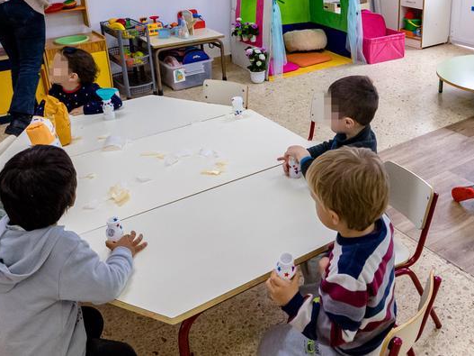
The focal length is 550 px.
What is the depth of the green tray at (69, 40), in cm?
491.0
